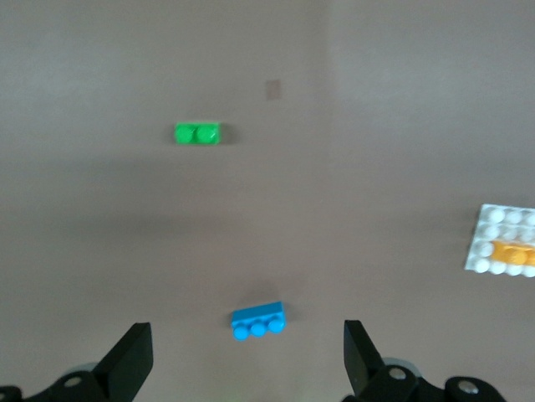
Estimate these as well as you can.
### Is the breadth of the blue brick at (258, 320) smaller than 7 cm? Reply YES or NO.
YES

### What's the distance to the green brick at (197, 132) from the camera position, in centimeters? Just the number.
48.2

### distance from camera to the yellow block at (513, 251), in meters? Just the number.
0.543

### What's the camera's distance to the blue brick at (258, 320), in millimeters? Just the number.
578

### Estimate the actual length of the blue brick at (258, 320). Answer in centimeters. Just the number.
9.8

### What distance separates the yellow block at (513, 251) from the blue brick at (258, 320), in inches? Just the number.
17.8

